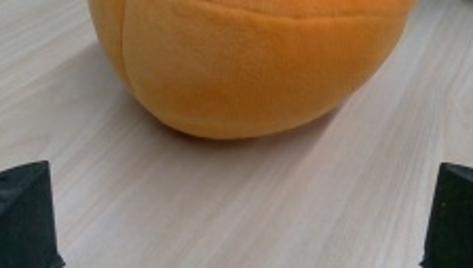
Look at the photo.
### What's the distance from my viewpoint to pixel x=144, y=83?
173 millimeters

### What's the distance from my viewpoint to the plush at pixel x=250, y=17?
152 millimeters

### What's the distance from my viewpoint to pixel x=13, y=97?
223 millimeters

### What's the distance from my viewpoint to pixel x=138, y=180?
196 millimeters

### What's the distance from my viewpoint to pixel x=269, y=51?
158 millimeters

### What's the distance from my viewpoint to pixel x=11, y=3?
283 millimeters

